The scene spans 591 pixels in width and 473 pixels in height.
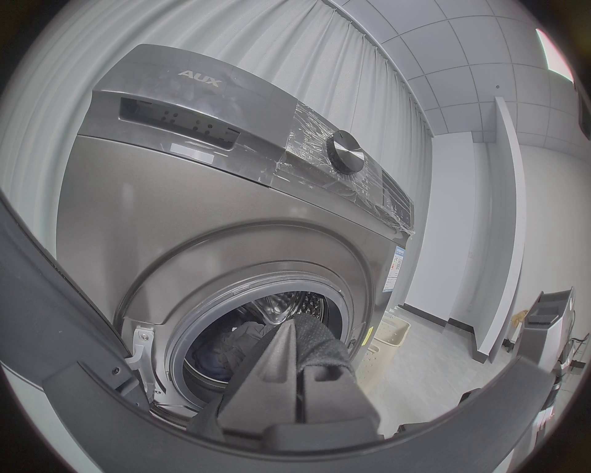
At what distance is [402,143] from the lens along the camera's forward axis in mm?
1300

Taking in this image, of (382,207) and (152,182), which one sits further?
(382,207)

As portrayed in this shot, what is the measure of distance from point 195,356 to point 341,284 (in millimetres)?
446

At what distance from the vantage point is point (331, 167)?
0.183 meters

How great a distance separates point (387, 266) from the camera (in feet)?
1.038

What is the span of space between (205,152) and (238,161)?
0.032m

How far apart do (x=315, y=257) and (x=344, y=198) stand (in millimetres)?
92

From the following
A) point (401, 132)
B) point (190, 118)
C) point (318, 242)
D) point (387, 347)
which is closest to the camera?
point (190, 118)

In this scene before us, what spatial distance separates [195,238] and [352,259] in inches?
8.95

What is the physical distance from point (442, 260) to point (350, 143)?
243.7 centimetres

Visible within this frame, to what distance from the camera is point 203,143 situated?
0.391 feet

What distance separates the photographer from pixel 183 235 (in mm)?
127

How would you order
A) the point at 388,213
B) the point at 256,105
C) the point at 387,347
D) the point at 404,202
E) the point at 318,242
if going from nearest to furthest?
the point at 256,105, the point at 318,242, the point at 388,213, the point at 404,202, the point at 387,347

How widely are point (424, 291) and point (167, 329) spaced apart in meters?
2.606

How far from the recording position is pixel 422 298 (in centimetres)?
176.2

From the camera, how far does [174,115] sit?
98mm

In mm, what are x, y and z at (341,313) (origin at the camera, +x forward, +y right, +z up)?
(265, 82, -139)

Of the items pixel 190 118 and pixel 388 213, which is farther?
pixel 388 213

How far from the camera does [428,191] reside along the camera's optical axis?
1.850m

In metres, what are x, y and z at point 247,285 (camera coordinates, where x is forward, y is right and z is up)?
(0.172, -0.054, -0.055)

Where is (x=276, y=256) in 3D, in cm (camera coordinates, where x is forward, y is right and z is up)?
(19.0, -2.3, -2.5)

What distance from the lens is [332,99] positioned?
79.9cm

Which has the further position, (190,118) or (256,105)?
(256,105)
